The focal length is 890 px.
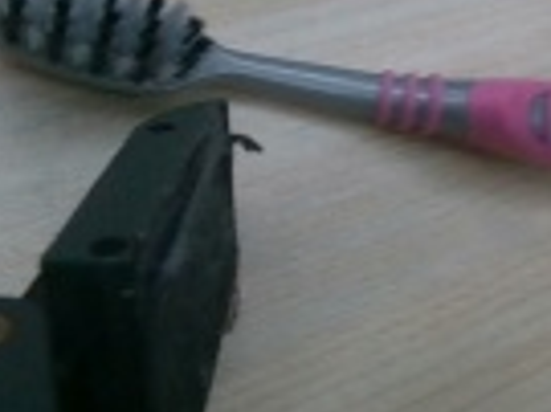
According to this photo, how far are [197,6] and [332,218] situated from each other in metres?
0.04

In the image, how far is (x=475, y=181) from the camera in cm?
13.5

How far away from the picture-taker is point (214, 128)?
93 millimetres

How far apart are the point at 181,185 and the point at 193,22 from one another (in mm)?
52

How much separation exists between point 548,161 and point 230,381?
58 mm

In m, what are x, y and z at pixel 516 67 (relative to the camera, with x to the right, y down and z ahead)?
(0.040, -0.023, 0.143)

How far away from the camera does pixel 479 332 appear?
5.06 inches

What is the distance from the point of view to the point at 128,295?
0.229 ft

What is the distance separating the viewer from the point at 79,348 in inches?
2.84

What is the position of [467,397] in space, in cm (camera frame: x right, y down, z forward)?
(2.7, 2.7, 12.6)

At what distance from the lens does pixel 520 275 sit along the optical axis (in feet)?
0.43

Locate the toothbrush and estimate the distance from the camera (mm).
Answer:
(475, 112), 132 mm

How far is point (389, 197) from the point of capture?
0.433ft

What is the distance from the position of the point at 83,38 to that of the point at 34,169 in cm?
1.9

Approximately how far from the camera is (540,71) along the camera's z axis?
0.472 feet
